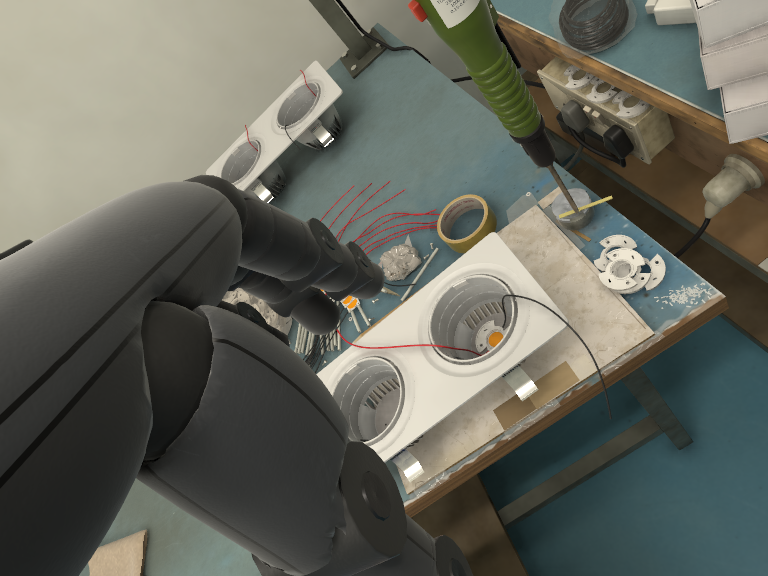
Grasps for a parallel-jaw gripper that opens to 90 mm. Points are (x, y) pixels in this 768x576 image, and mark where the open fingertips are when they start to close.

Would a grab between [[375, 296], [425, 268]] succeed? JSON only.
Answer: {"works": false, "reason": "slips"}

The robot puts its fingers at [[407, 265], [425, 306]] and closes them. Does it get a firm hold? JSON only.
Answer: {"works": false, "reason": "finger_hits_object"}

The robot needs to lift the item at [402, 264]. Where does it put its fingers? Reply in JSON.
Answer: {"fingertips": [[386, 285], [415, 251]]}

